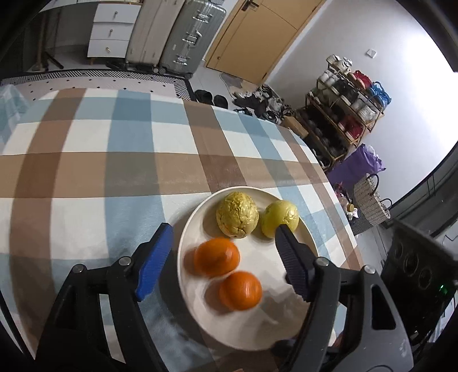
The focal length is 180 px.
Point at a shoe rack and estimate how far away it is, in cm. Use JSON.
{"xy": [349, 112], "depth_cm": 117.2}
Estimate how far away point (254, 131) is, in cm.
37.5
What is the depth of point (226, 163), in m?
0.27
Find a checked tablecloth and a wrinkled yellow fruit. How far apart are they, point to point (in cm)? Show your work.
Checked tablecloth: pixel (94, 160), depth: about 16.8 cm
Wrinkled yellow fruit: pixel (237, 215), depth: about 16.7 cm
Gap across the image: about 17.6 cm
Depth gap = 16.8 - 16.7 = 0.1 cm
Distance = sqrt(gap across the image^2 + depth gap^2) = sqrt(17.6^2 + 0.1^2) = 17.6 cm
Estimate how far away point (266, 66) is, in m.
2.02
